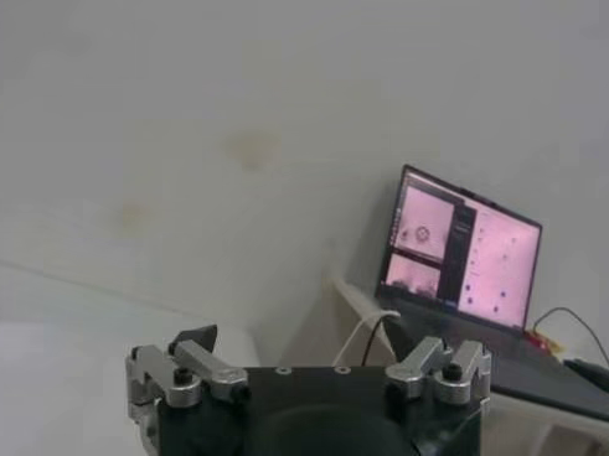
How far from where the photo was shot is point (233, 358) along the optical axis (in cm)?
66.1

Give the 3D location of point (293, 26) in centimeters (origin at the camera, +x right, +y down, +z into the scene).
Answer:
(-2.0, -35.3, 72.0)

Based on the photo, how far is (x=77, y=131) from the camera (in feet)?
2.140

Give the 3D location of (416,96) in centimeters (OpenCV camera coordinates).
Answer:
(21.5, -25.5, 80.5)

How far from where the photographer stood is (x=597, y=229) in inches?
39.32

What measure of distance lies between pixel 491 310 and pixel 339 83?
1.733 feet

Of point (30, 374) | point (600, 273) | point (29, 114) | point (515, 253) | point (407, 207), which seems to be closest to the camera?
point (30, 374)

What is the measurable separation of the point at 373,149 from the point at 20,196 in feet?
2.058

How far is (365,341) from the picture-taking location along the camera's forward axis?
0.635 meters

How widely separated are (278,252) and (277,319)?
137 mm

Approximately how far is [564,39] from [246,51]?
663 mm

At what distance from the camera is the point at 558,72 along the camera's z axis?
2.888ft

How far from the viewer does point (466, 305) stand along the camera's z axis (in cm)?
79.5

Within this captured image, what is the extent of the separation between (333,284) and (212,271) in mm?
242

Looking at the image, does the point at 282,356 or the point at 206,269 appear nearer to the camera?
the point at 206,269

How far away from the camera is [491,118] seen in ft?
2.817

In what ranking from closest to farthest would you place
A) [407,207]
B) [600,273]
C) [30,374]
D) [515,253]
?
[30,374] → [407,207] → [515,253] → [600,273]

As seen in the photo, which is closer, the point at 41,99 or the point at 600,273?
the point at 41,99

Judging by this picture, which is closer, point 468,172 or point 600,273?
point 468,172

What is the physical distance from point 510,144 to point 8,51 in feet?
3.073

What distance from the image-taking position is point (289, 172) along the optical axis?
76.5 cm

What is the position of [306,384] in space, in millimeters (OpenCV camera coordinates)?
(1, 61, 157)

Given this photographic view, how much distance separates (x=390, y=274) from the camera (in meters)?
0.740
